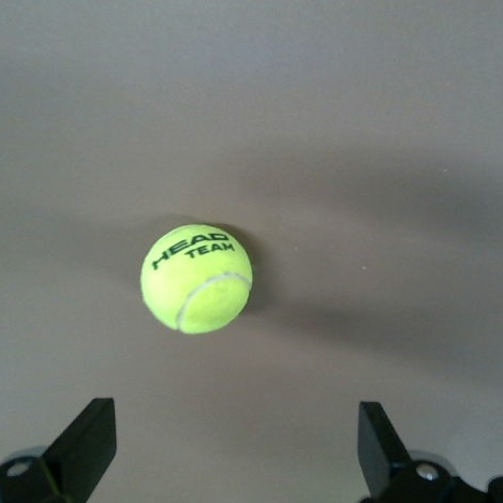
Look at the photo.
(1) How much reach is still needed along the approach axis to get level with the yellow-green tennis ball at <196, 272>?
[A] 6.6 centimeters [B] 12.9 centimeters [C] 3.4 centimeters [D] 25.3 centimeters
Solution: A
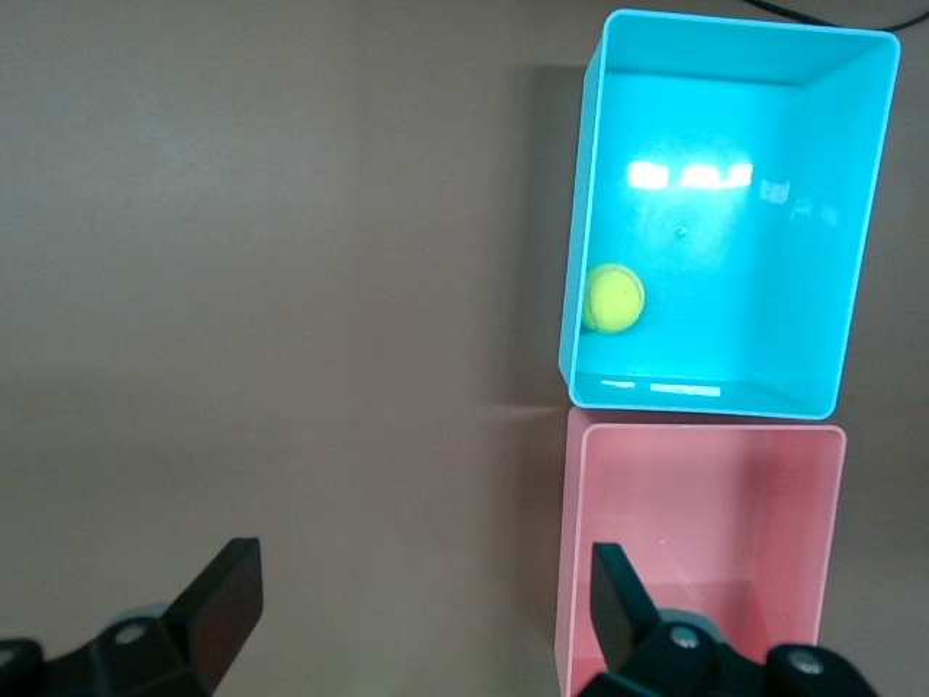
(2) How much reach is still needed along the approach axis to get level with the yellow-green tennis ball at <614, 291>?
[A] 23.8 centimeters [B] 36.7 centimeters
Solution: B
